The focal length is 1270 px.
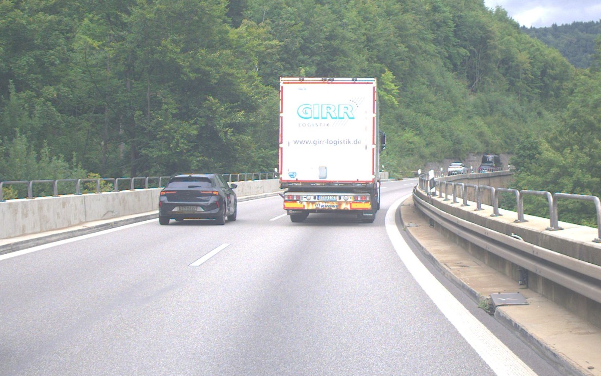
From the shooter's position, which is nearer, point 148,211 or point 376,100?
point 376,100

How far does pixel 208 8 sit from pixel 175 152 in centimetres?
893

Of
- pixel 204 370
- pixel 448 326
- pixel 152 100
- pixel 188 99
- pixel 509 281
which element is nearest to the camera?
pixel 204 370

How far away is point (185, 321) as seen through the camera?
12797 millimetres

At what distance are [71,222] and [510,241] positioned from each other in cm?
1649

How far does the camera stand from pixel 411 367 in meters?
9.99

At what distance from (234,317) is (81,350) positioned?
2.73 meters

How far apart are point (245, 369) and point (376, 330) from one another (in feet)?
9.44

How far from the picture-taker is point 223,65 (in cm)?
7204

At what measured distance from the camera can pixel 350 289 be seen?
16.5 m

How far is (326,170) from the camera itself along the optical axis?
3287cm

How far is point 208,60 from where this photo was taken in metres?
71.3

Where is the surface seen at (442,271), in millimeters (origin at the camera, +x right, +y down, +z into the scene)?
(2150, 1259, 19274)

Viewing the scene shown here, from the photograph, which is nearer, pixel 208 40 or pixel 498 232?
pixel 498 232

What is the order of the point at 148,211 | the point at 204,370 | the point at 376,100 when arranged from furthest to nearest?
the point at 148,211 → the point at 376,100 → the point at 204,370

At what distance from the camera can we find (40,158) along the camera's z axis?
60313mm

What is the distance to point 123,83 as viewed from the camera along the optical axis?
3015 inches

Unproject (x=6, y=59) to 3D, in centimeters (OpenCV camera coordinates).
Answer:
(-1406, -609, 6072)

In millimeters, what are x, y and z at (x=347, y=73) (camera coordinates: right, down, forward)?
(1219, -2943, 32861)

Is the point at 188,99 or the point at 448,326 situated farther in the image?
the point at 188,99

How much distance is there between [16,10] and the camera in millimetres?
62141

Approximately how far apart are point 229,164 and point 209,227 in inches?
1643

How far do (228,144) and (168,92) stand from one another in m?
4.72
